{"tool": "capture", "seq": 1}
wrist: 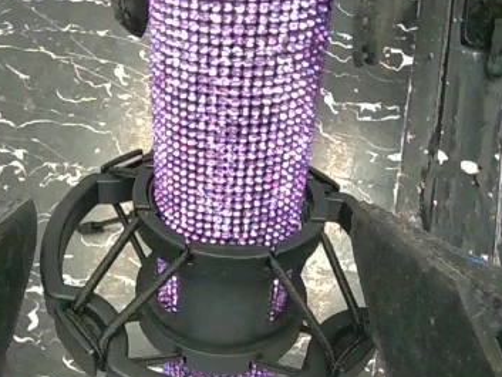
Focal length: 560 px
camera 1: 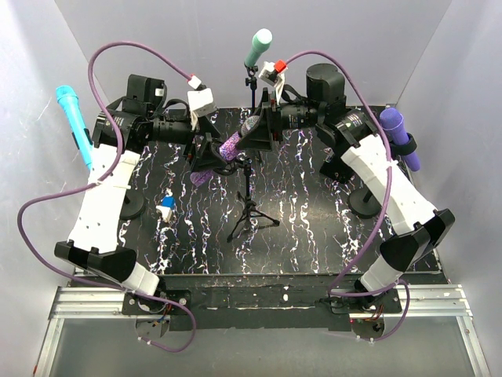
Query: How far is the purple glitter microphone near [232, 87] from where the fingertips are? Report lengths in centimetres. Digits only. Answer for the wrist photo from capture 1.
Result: 4.8
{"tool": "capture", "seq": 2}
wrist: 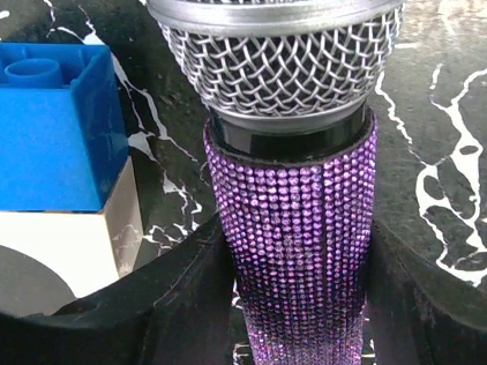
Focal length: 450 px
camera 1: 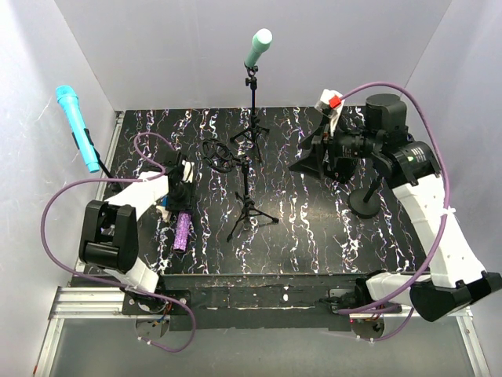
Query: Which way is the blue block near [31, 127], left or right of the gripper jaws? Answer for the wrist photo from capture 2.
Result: left
